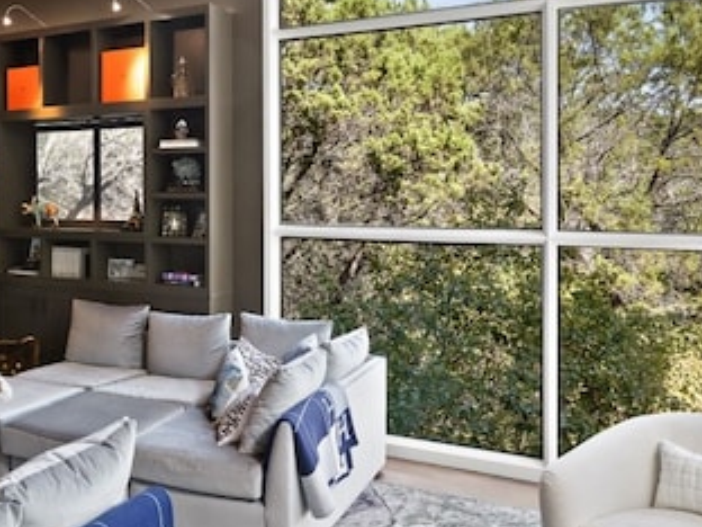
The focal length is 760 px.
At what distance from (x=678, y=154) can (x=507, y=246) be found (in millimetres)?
948

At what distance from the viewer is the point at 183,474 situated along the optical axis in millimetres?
3173

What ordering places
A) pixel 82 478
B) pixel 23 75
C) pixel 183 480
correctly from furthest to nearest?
pixel 23 75
pixel 183 480
pixel 82 478

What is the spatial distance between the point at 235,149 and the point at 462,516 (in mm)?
2509

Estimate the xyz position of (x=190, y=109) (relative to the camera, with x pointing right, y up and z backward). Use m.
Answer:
(-1.06, 1.01, -4.83)

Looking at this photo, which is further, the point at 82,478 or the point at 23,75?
the point at 23,75

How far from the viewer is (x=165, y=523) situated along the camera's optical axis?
86.3 inches

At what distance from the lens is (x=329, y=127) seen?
4.79 meters

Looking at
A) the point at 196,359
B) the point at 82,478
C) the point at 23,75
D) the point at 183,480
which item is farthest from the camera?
the point at 23,75

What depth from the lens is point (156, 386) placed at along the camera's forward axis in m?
4.12

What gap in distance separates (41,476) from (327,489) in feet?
5.13

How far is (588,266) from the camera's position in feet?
14.2

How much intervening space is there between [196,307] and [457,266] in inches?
63.2

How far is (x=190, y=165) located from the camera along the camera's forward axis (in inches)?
190

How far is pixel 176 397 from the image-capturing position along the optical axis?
3.92m

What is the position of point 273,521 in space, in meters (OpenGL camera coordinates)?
(-0.32, -1.01, -3.06)

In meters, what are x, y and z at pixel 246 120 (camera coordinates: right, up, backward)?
(-0.68, 0.92, -4.80)

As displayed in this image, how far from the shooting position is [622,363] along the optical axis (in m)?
4.35

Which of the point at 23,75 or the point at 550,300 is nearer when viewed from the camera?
the point at 550,300

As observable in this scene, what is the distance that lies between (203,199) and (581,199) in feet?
7.16

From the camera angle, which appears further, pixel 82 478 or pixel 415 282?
pixel 415 282

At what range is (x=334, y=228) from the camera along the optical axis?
4.76 m

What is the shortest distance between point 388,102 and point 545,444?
2.13m
